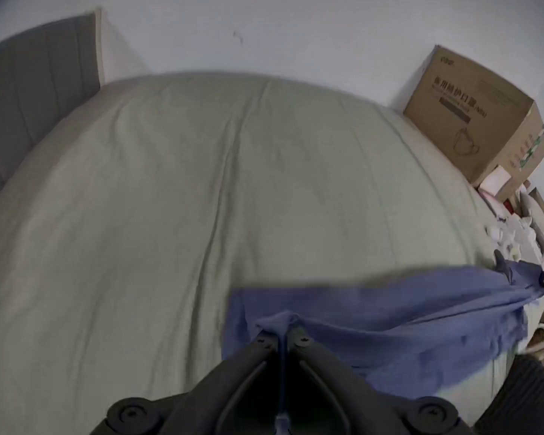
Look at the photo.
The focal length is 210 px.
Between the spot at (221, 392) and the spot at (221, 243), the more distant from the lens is the spot at (221, 243).
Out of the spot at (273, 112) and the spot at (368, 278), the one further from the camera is the spot at (273, 112).
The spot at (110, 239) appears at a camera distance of 21 cm.
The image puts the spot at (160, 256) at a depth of 21 cm.
